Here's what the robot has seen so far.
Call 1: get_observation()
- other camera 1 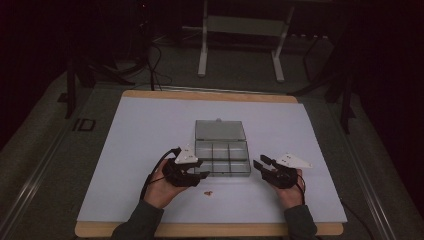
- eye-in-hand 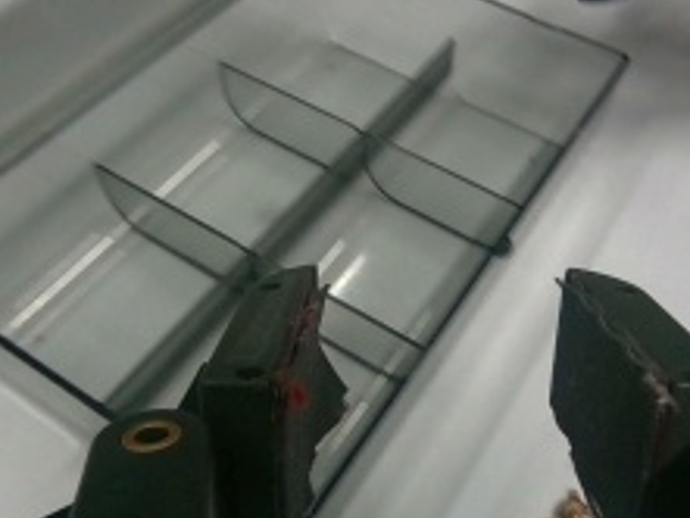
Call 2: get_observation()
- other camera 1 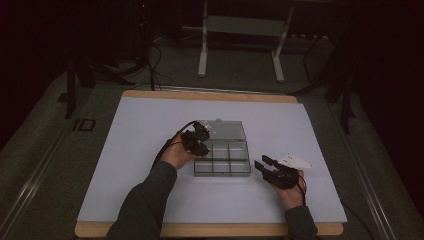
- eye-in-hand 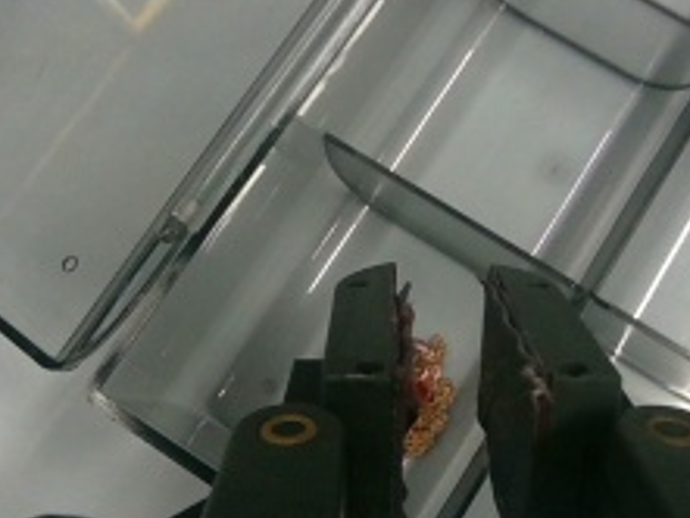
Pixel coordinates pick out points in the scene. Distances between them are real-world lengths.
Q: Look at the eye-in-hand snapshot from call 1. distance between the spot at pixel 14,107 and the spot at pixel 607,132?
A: 0.226 m
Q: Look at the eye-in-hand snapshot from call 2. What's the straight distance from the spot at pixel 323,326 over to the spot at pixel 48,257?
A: 0.066 m
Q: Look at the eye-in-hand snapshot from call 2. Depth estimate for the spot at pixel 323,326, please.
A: 0.150 m
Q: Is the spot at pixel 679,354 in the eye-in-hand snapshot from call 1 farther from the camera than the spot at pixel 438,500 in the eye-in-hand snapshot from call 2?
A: no
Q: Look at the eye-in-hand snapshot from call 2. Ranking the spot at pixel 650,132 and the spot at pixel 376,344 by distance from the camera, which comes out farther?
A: the spot at pixel 650,132
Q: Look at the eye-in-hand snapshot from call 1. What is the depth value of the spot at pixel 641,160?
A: 0.252 m
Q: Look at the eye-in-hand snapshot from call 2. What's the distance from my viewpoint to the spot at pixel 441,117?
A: 0.160 m
